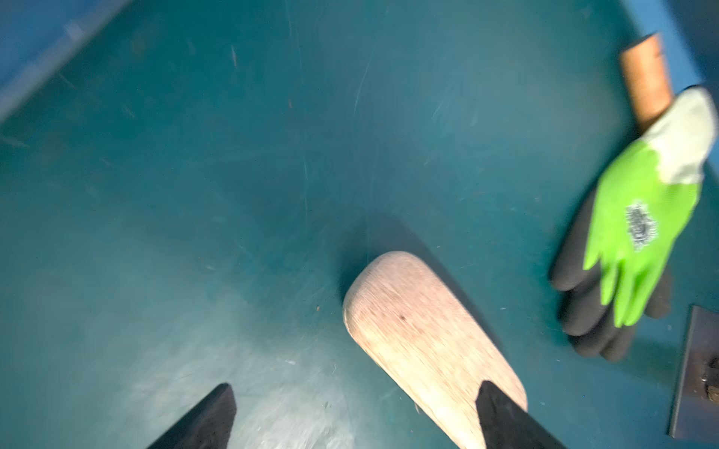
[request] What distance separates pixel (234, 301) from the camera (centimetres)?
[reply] Close to 15.7 centimetres.
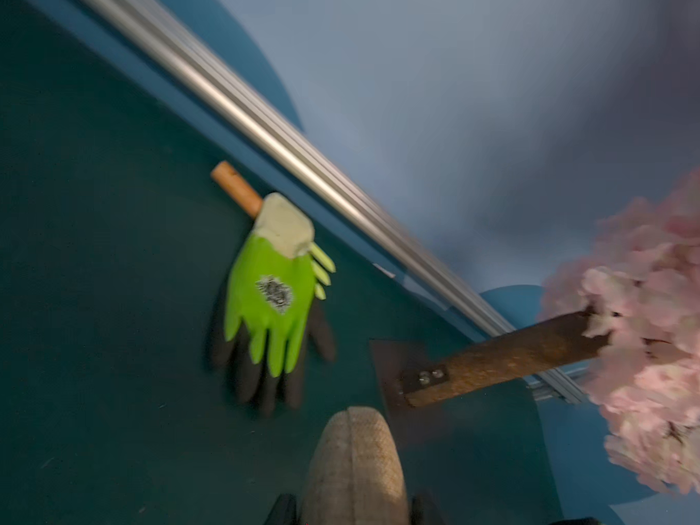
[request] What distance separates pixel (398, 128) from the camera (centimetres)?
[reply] Close to 43.8 centimetres.
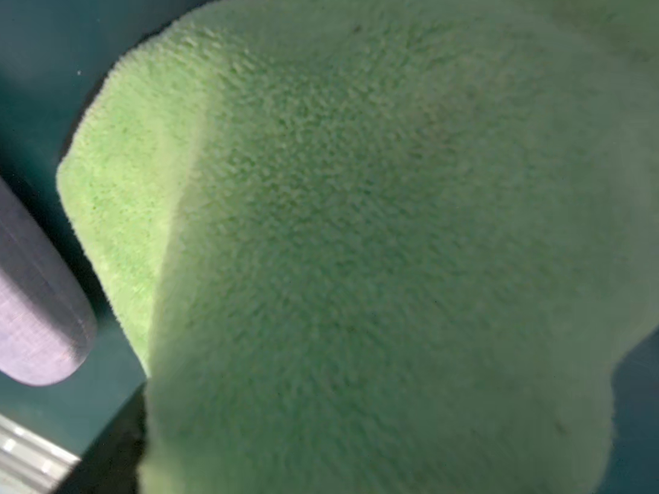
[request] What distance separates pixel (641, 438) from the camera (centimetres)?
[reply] Close to 16.8 centimetres.
